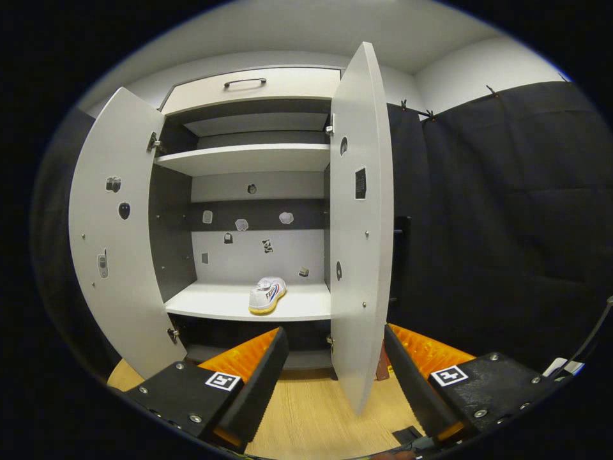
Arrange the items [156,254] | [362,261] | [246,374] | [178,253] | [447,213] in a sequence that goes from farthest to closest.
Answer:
1. [447,213]
2. [178,253]
3. [156,254]
4. [362,261]
5. [246,374]

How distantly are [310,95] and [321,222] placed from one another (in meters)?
0.461

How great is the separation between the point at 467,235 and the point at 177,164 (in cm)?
109.4

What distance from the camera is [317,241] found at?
713 millimetres

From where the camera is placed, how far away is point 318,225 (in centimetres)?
70.9

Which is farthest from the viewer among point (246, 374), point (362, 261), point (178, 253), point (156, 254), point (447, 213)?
point (447, 213)

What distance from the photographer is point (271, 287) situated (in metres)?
0.556

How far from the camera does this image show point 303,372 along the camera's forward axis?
1.628 feet

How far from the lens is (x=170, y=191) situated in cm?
52.2

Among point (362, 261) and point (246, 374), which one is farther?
point (362, 261)

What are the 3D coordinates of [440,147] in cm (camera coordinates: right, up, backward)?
(66.3, 48.7, -80.4)

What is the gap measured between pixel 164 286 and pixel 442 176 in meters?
1.223

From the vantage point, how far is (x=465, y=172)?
676mm

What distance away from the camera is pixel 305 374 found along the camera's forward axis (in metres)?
0.487

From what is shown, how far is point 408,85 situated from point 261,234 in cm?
214.7

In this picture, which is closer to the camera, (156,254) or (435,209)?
(156,254)

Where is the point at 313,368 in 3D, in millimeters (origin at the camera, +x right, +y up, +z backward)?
(5, -497, -512)

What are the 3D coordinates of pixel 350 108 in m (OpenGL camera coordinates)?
(0.063, 0.223, -0.272)

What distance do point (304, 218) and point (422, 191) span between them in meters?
0.600

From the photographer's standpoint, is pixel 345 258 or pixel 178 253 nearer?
pixel 345 258

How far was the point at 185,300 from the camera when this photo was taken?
0.504m

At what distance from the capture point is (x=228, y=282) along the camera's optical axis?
68.5 centimetres
